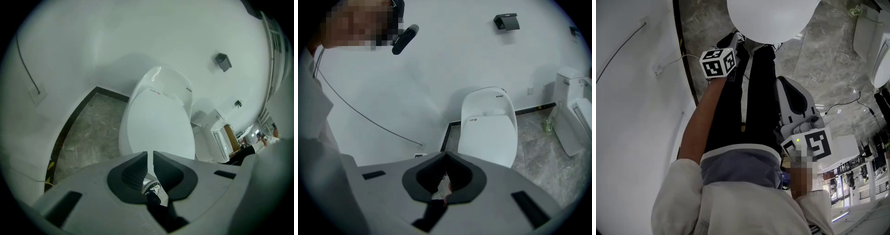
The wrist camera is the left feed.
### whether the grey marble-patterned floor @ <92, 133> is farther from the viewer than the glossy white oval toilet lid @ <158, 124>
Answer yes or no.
yes

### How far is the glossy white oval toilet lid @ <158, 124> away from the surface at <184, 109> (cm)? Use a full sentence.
The vector from the glossy white oval toilet lid @ <158, 124> to the surface at <184, 109> has a length of 30.1 centimeters.

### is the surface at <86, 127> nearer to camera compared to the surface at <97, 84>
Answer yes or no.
yes

